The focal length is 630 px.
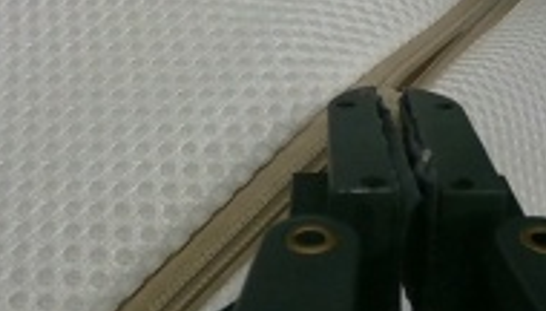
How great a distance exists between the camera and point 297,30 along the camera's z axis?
17.9 cm

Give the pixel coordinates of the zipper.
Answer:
(455,33)

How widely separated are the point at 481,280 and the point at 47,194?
10.1 centimetres

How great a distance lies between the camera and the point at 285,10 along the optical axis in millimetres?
184

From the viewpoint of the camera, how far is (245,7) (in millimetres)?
183

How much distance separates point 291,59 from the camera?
17.3cm

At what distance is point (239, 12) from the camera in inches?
7.14

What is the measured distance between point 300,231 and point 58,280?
0.220 ft

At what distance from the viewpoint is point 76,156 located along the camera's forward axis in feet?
0.499

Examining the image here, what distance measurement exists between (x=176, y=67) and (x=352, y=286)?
0.382 feet

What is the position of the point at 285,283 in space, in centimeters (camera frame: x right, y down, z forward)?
(0.2, 1.3, 6.5)

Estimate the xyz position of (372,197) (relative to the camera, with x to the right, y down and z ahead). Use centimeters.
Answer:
(1.3, 0.5, 8.0)

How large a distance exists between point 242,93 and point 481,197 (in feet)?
0.322

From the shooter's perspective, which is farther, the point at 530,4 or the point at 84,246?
the point at 530,4

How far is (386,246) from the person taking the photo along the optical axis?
0.080 m

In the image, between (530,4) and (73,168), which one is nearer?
(73,168)

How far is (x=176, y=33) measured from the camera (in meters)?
0.175
